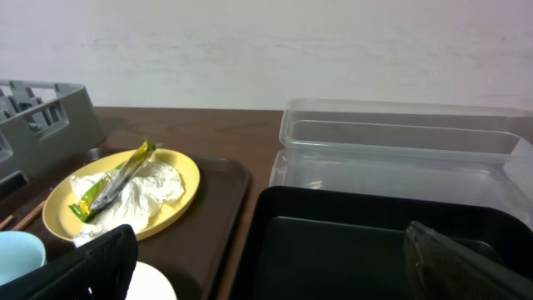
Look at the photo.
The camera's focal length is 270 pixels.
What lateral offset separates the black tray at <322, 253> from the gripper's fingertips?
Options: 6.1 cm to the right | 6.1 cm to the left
6.1 cm to the right
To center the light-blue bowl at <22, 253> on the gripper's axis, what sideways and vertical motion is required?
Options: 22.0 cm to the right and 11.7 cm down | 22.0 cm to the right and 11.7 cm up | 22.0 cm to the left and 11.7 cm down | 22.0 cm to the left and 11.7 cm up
22.0 cm to the left and 11.7 cm down
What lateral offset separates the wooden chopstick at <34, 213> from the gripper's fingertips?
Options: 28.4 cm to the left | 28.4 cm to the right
28.4 cm to the left
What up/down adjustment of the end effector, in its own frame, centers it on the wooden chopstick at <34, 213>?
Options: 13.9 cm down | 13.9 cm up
13.9 cm down
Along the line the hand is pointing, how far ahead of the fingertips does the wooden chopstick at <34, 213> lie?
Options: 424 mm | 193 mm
193 mm
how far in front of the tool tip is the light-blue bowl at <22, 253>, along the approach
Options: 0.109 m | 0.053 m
0.109 m
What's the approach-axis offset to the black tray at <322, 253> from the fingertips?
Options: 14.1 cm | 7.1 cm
14.1 cm
